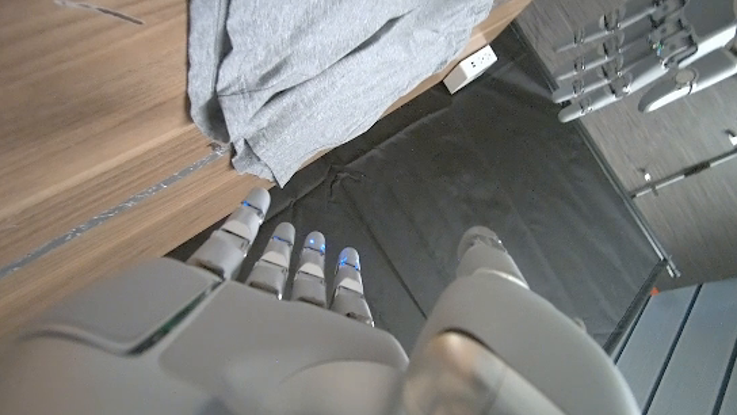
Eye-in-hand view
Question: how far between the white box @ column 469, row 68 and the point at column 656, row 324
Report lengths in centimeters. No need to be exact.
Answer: Approximately 146 cm.

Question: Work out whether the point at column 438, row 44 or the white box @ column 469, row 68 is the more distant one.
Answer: The white box @ column 469, row 68.

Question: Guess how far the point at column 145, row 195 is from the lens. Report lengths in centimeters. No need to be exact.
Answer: Approximately 31 cm.

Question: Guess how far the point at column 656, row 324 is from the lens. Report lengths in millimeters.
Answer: Approximately 1471 mm.

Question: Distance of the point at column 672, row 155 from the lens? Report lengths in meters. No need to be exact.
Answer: Approximately 1.55 m.

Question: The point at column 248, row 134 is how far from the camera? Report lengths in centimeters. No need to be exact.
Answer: Approximately 33 cm.

